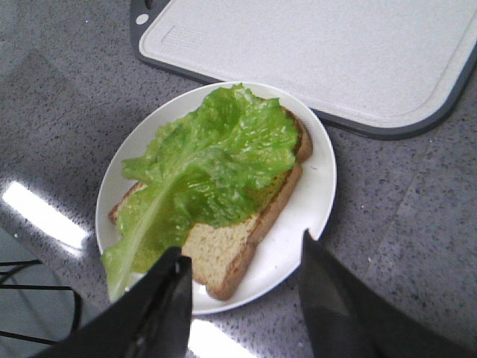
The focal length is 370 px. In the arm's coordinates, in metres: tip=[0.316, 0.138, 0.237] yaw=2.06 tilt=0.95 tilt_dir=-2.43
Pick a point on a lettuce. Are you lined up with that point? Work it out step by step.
Lettuce: pixel (207, 162)
Going straight down, the gripper lands at: (309, 332)
Error right in the picture ≈ -0.043 m
Error up in the picture ≈ 0.093 m
Picture right, in the arm's axes = (cos(yaw), sin(yaw)) = (cos(2.06), sin(2.06)) = (-0.470, 0.883)
Picture up, in the arm's axes = (-sin(yaw), cos(yaw)) = (-0.883, -0.470)
Move = error right · picture right + error up · picture up = -0.043 · (-0.470, 0.883) + 0.093 · (-0.883, -0.470) = (-0.062, -0.082) m
Target = tip + move = (0.316, 0.138) + (-0.062, -0.082) = (0.254, 0.056) m
Length of the move = √((-0.062)² + (-0.082)²) = 0.103 m
Lined up (within 0.02 m)? 0.103 ≥ 0.02, so no
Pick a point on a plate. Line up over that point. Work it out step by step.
Plate: pixel (307, 210)
Going straight down, the gripper lands at: (309, 332)
Error right in the picture ≈ 0.009 m
Error up in the picture ≈ 0.072 m
Picture right, in the arm's axes = (cos(yaw), sin(yaw)) = (cos(2.06), sin(2.06)) = (-0.470, 0.883)
Picture up, in the arm's axes = (-sin(yaw), cos(yaw)) = (-0.883, -0.470)
Move = error right · picture right + error up · picture up = 0.009 · (-0.470, 0.883) + 0.072 · (-0.883, -0.470) = (-0.068, -0.026) m
Target = tip + move = (0.316, 0.138) + (-0.068, -0.026) = (0.248, 0.112) m
Length of the move = √((-0.068)² + (-0.026)²) = 0.073 m
Already lined up (within 0.02 m)? 0.073 ≥ 0.02, so no
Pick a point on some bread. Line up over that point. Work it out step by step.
Bread: pixel (220, 253)
Going straight down, the gripper lands at: (309, 332)
Error right in the picture ≈ -0.047 m
Error up in the picture ≈ 0.045 m
Picture right, in the arm's axes = (cos(yaw), sin(yaw)) = (cos(2.06), sin(2.06)) = (-0.470, 0.883)
Picture up, in the arm's axes = (-sin(yaw), cos(yaw)) = (-0.883, -0.470)
Move = error right · picture right + error up · picture up = -0.047 · (-0.470, 0.883) + 0.045 · (-0.883, -0.470) = (-0.018, -0.063) m
Target = tip + move = (0.316, 0.138) + (-0.018, -0.063) = (0.298, 0.075) m
Length of the move = √((-0.018)² + (-0.063)²) = 0.066 m
Already lined up (within 0.02 m)? 0.066 ≥ 0.02, so no
